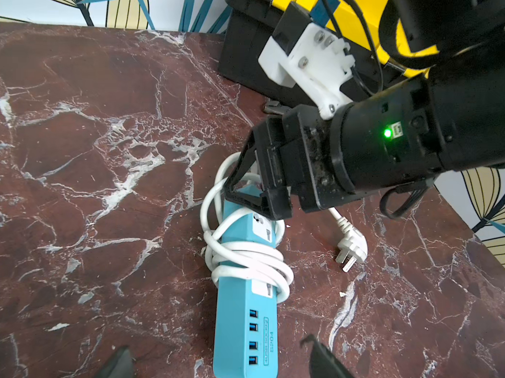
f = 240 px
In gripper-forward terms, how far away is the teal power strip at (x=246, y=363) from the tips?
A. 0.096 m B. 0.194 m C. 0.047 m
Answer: C.
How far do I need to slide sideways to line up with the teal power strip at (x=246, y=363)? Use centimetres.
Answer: 1.9 cm right.
